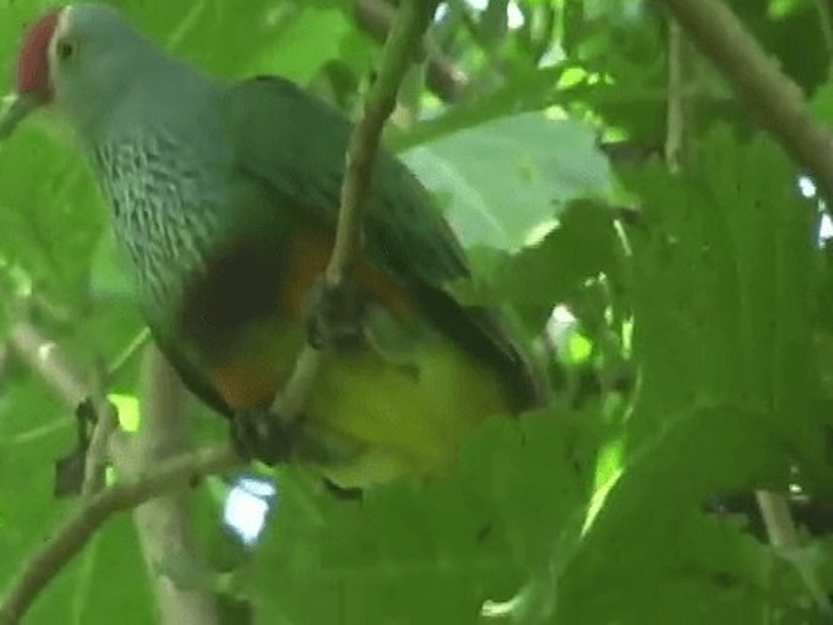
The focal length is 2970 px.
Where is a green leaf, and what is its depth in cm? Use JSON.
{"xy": [513, 176], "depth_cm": 97.1}
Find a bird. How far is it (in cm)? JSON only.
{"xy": [268, 250], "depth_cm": 101.4}
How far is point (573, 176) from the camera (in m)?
0.958
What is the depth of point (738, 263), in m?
0.761
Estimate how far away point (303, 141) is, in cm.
101.4
